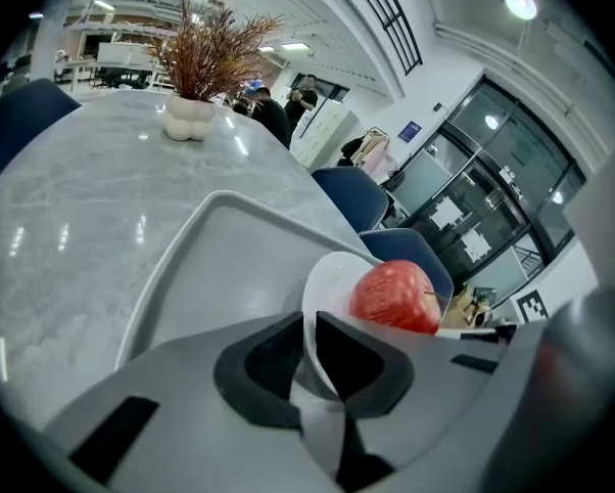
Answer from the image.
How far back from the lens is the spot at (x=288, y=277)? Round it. About 16 centimeters.
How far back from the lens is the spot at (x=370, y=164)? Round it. About 261 centimeters.
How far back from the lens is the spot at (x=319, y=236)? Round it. About 22 centimeters.
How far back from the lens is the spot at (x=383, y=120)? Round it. About 252 centimeters.
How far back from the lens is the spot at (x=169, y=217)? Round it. About 13 centimeters.
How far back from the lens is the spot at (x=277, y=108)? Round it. About 122 centimeters.
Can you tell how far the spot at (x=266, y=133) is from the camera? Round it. 52 centimeters from the camera.
